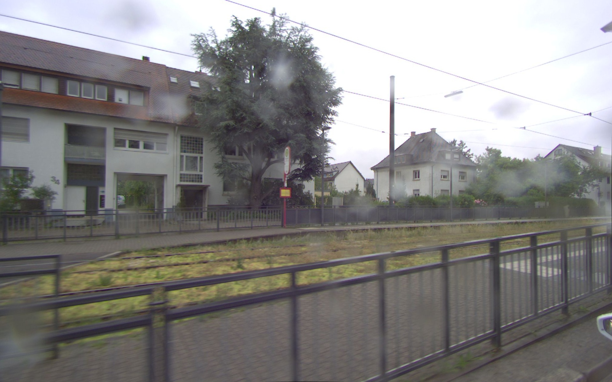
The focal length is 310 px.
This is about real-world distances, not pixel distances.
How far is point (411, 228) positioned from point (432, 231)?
115cm

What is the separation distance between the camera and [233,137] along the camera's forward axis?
62.9ft

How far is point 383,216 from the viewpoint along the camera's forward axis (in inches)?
679

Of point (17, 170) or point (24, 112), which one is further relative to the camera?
point (24, 112)

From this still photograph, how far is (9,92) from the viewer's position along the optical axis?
58.2ft

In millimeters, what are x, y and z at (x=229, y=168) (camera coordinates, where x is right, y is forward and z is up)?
(-5247, 20761, 1574)

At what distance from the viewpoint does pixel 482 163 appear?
47.2 metres

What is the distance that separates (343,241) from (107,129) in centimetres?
1789

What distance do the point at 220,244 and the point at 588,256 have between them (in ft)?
28.4

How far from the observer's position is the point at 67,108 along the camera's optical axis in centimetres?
1873

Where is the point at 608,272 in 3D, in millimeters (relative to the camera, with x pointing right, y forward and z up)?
(4264, 4449, -1077)

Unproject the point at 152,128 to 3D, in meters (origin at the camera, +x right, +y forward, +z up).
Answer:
(-10.73, 21.57, 4.27)

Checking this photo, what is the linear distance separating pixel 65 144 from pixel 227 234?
1554cm

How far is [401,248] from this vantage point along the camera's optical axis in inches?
376

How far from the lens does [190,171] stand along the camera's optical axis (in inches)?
908

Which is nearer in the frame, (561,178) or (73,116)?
(73,116)

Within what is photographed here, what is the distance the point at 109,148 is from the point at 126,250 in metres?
14.7

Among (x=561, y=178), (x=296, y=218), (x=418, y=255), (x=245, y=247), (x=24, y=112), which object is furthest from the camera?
(x=561, y=178)

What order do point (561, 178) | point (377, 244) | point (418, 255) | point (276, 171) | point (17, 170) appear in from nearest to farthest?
point (418, 255) → point (377, 244) → point (17, 170) → point (276, 171) → point (561, 178)

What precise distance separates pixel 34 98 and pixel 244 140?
1209cm

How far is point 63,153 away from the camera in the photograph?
19239 millimetres

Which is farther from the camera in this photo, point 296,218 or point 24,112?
point 24,112

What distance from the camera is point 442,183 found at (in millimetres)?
47403
